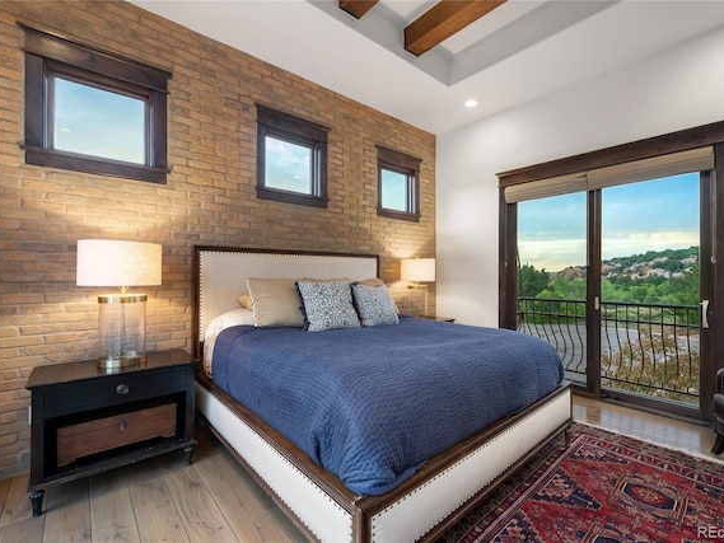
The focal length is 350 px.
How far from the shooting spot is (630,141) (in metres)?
3.08

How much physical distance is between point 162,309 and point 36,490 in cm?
121

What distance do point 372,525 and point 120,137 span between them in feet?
9.60

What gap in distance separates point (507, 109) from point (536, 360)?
315 centimetres

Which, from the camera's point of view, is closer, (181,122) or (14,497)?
(14,497)

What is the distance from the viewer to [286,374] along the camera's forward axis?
169 centimetres

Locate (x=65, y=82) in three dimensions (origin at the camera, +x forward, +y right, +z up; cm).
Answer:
(240, -199, 127)

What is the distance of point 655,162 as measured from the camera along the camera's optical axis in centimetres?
293

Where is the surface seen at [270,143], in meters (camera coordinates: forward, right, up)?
(3.38, -0.88, 1.24)

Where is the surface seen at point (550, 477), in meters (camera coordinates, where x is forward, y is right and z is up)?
(2.01, 1.12, -1.22)

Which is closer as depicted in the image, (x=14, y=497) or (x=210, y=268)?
(x=14, y=497)

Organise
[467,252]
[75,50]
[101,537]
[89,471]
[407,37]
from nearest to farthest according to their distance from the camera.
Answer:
[101,537], [89,471], [75,50], [407,37], [467,252]

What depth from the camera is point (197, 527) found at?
169 centimetres

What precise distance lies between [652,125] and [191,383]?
424cm

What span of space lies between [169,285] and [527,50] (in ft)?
11.7

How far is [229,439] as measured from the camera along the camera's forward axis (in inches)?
84.0

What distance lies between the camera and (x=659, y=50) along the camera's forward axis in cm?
292

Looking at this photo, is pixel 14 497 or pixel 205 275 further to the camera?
pixel 205 275

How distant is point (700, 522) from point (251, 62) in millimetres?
4358

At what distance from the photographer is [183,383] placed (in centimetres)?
227

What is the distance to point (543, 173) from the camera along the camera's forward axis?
3684mm

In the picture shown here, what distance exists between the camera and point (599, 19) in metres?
2.56

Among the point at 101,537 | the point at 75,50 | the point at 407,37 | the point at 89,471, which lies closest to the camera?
the point at 101,537
